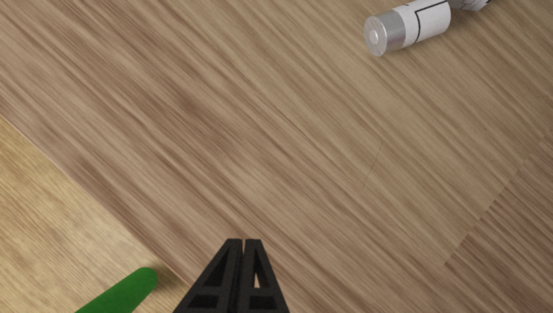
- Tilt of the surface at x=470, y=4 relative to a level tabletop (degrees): 90
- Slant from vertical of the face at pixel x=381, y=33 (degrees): 2
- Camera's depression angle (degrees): 80
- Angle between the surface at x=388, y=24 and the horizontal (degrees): 0
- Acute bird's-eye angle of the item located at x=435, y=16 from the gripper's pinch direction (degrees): 24
